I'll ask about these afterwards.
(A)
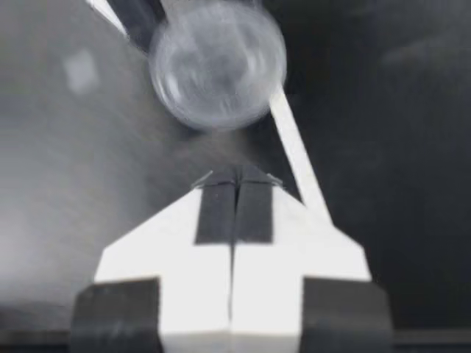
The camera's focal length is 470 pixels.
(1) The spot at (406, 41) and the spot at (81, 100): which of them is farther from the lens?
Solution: spot at (81, 100)
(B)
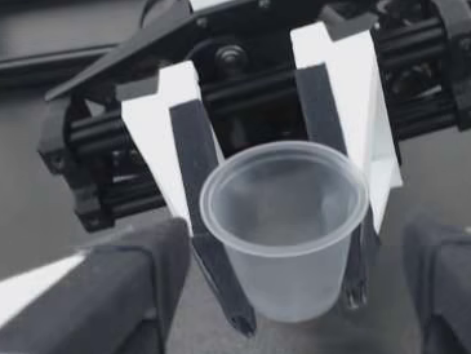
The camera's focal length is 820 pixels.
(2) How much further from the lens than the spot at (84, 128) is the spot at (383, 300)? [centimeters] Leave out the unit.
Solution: 12.1
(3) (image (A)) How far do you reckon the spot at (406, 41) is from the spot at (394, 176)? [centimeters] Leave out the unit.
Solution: 6.6
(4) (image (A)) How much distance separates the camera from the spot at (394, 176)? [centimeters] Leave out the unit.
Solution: 21.5
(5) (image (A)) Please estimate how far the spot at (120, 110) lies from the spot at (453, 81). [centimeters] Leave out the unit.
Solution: 17.8
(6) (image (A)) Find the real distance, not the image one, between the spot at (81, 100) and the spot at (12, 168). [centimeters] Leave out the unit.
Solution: 6.5
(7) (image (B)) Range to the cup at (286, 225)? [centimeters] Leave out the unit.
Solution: 21.8
